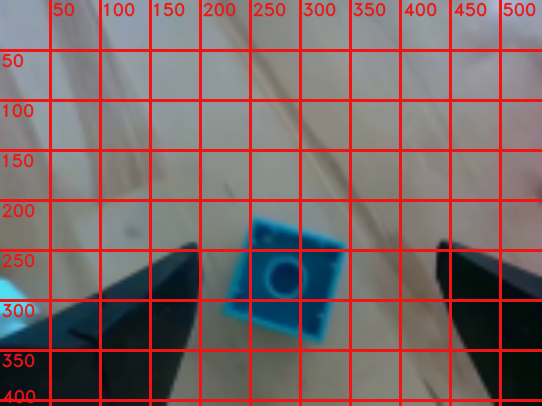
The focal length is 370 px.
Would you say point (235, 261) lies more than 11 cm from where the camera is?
Yes.
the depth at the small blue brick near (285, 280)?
Approximately 11.9 cm.
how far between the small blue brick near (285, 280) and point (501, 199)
Just about 9.6 cm.
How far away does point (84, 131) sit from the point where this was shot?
I'd say 15.8 cm.
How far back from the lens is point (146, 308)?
7.5 cm or so.
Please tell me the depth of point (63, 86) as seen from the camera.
Roughly 16.4 cm from the viewpoint.
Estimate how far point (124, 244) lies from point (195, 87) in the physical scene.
About 7.2 cm apart.
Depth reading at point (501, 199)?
14.3 cm or so.
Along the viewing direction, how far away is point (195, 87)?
It's about 16.2 cm away.
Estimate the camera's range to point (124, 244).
Approximately 14.4 cm.
